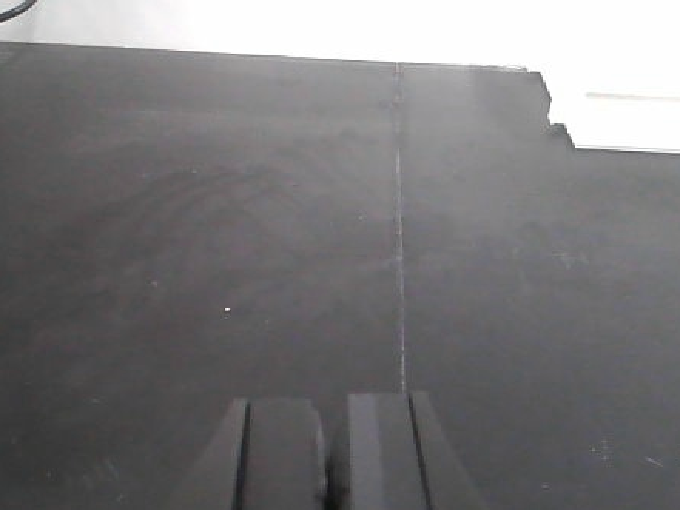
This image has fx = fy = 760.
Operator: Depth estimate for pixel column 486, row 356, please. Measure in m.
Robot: 0.377 m
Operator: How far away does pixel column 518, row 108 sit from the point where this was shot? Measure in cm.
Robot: 67.1 cm
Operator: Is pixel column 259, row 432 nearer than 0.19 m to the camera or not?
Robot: Yes
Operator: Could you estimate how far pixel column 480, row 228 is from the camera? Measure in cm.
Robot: 48.5 cm
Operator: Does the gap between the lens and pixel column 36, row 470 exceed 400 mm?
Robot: No
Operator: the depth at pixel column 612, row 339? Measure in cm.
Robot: 39.4 cm
